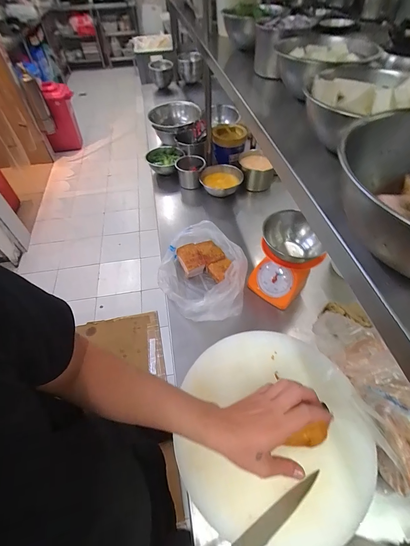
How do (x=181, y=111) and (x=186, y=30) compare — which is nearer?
(x=181, y=111)

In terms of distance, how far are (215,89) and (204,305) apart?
1807 mm

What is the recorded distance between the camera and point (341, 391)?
0.513 m

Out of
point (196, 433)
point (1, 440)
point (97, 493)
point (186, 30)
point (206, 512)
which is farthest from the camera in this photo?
point (186, 30)

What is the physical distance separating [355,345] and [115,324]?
4.858 feet

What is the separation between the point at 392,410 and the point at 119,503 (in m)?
0.464

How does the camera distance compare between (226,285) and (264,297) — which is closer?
(226,285)

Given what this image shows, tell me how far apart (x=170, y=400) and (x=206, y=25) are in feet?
3.239

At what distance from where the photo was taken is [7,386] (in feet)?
0.680

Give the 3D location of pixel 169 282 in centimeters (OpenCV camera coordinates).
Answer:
(-10.2, 2.7, 76.4)

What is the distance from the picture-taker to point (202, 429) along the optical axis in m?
0.379

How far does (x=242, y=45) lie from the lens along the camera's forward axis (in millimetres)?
711

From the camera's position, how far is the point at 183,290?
795 millimetres

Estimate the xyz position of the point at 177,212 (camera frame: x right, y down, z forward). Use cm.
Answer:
(-11.5, -25.5, 112.3)

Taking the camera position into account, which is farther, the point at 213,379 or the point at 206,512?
the point at 213,379

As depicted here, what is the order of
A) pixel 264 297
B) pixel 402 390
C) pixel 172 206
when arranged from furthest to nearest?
pixel 172 206
pixel 264 297
pixel 402 390

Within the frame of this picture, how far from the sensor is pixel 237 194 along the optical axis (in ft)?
3.705

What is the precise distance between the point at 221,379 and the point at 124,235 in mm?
1970

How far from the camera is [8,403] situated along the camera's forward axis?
0.205 m

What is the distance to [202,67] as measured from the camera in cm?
169.6

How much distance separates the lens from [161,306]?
180.6 centimetres

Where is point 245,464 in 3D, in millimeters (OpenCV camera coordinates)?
(54, 259, 362)

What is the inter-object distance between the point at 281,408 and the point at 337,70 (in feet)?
1.600
